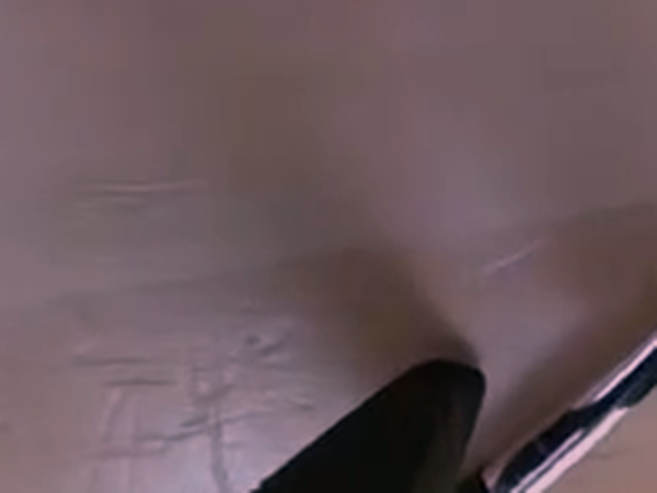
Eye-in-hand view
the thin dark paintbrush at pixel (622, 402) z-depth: 10.5 centimeters
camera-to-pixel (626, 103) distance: 8.4 centimeters
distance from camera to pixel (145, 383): 9.6 centimeters
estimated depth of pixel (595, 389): 10.4 centimeters
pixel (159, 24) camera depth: 7.6 centimeters
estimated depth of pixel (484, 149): 8.5 centimeters
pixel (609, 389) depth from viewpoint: 10.4 centimeters
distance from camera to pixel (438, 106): 8.2 centimeters
